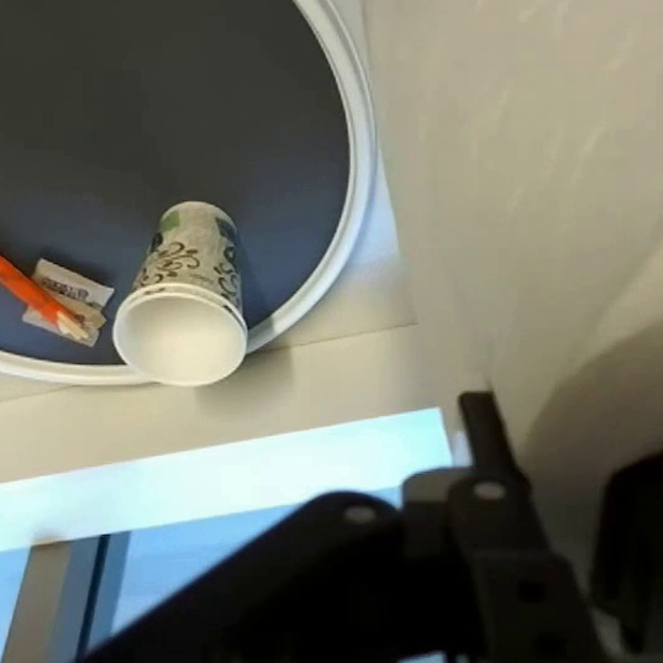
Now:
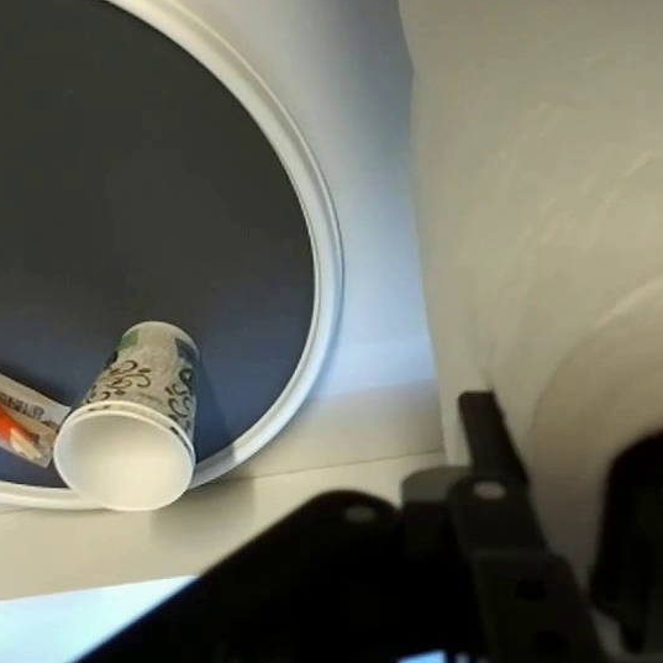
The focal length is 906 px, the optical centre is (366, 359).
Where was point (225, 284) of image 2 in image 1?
[261, 161]
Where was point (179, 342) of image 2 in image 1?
[219, 221]
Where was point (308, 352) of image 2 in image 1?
[344, 223]
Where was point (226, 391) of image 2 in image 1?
[264, 265]
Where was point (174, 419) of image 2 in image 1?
[226, 297]
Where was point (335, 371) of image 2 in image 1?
[370, 238]
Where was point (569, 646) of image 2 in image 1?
on the gripper
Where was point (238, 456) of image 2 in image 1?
[278, 327]
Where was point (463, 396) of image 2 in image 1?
on the gripper
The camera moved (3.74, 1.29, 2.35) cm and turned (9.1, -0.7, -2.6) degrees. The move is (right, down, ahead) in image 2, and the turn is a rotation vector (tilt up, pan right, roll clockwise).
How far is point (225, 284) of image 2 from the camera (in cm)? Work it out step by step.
Match in image 1: (261, 161)
Lens distortion: small
Without the rotation = (261, 161) rotated by (-9.1, 0.7, 2.6) degrees = (280, 304)
Shift in x = 280 - 225 = 55 px
Pixels from centre = 280 - 366 = -86 px
Depth = (focal length * move right - pixels from centre * move ahead) / shift = (906 * 3.74 - (-86) * 2.35) / 55 = (3388.44 - (-202.1)) / 55 = 3590.54 / 55 = 65.3 cm
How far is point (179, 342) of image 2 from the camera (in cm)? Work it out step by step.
Match in image 1: (219, 221)
Lens distortion: small
Without the rotation = (219, 221) rotated by (-9.1, 0.7, 2.6) degrees = (235, 360)
Shift in x = 235 - 179 = 56 px
Pixels from centre = 235 - 366 = -131 px
Depth = (focal length * move right - pixels from centre * move ahead) / shift = (906 * 3.74 - (-131) * 2.35) / 56 = (3388.44 - (-307.85)) / 56 = 3696.29 / 56 = 66.0 cm
